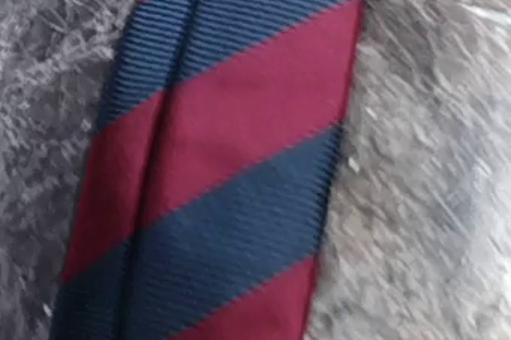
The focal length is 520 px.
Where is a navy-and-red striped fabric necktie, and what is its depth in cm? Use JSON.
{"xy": [177, 328], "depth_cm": 9.6}
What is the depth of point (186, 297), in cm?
9.7
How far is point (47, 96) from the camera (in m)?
0.111
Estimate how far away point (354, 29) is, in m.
0.107
